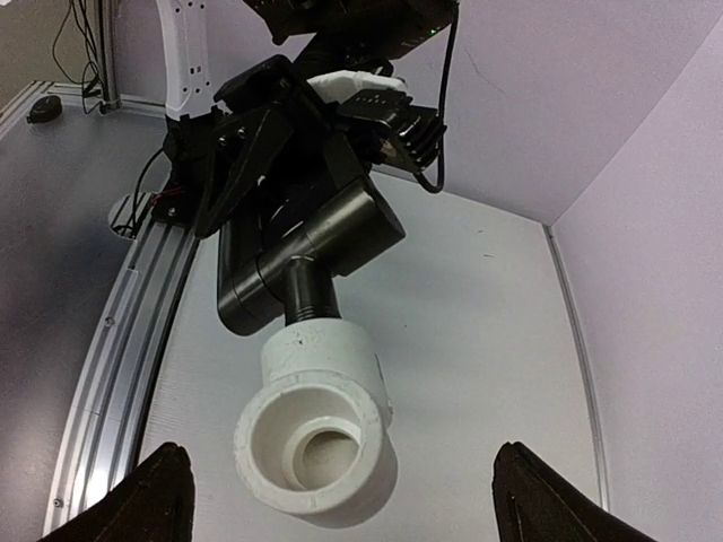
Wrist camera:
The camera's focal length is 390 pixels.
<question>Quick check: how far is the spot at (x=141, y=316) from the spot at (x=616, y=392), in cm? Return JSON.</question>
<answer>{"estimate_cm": 80.0}</answer>
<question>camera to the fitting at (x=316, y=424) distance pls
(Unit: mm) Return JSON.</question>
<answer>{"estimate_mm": 92}</answer>
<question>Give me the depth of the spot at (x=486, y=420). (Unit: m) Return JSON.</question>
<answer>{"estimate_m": 0.531}</answer>
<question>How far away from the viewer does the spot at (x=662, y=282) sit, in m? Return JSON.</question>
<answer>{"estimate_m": 0.542}</answer>
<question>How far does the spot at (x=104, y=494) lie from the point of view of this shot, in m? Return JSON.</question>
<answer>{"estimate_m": 0.327}</answer>
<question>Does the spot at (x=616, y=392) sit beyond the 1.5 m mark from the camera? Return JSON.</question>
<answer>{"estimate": false}</answer>
